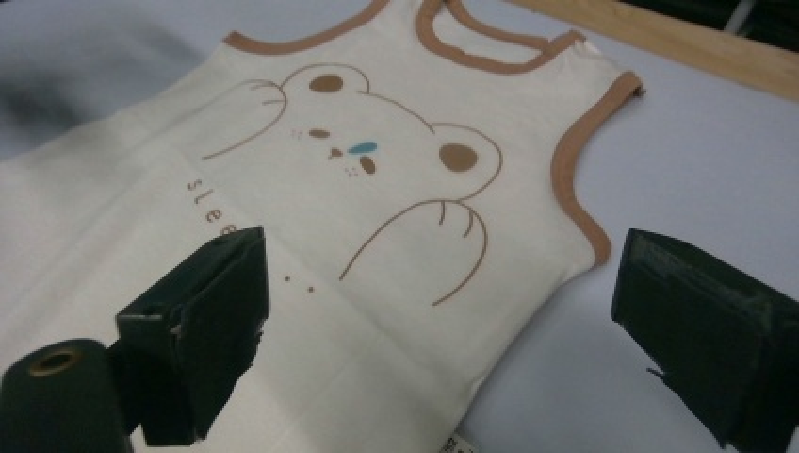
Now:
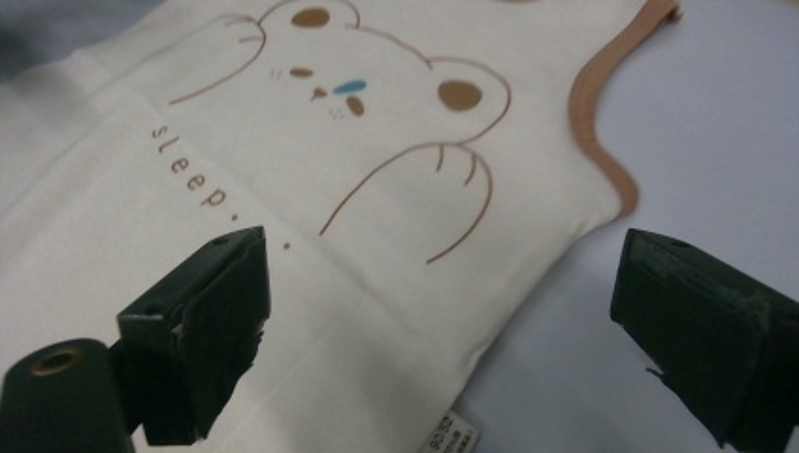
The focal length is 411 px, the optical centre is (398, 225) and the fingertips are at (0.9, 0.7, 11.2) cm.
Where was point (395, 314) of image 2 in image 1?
[407, 350]
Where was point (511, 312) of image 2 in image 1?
[505, 348]
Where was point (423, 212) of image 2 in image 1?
[428, 261]
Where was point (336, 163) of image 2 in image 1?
[352, 216]
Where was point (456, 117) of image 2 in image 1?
[456, 177]
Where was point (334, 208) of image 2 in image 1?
[351, 256]
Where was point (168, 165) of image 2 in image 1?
[203, 215]
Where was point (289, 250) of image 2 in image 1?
[313, 293]
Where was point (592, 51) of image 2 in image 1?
[571, 121]
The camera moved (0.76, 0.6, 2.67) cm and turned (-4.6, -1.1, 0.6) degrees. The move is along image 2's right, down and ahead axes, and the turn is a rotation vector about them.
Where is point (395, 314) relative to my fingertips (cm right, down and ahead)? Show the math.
In image 1: (407, 350)
Lens distortion: small
Without the rotation = (407, 350) rotated by (4.6, 1.1, -0.6) degrees = (416, 315)
Parallax in x = 416 - 395 = 21 px
Pixels from centre = 416 - 398 = 18 px
Depth = (focal length * move right - pixels from centre * move ahead) / parallax = (411 * 0.76 - 18 * 2.67) / 21 = (312.36 - 48.06) / 21 = 264.3 / 21 = 12.6 cm
Right of the camera = (x - centre x) * depth / focal length = (395 - 398) * 12.6 / 411 = -0.1 cm
Down from the camera = (y - centre y) * depth / focal length = (314 - 225) * 12.6 / 411 = 2.7 cm
Offset = (right, down, depth) - fingertips = (-0.1, 2.7, 12.6) - (0.9, 0.7, 11.2) = (-1.0, 2.0, 1.4) cm
Between the fingers? no
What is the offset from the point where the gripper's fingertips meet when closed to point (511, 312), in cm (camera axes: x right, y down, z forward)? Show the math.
In image 1: (505, 348)
Lens distortion: small
Without the rotation = (505, 348) rotated by (4.6, 1.1, -0.6) degrees = (512, 312)
Parallax in x = 512 - 511 = 1 px, too small to triangulate
Depth by eye ~ 13.3 cm
Right of the camera = (x - centre x) * depth / focal length = (511 - 398) * 13.3 / 411 = 3.7 cm
Down from the camera = (y - centre y) * depth / focal length = (312 - 225) * 13.3 / 411 = 2.8 cm
Offset = (right, down, depth) - fingertips = (3.7, 2.8, 13.3) - (0.9, 0.7, 11.2) = (2.8, 2.1, 2.1) cm
Between the fingers? no
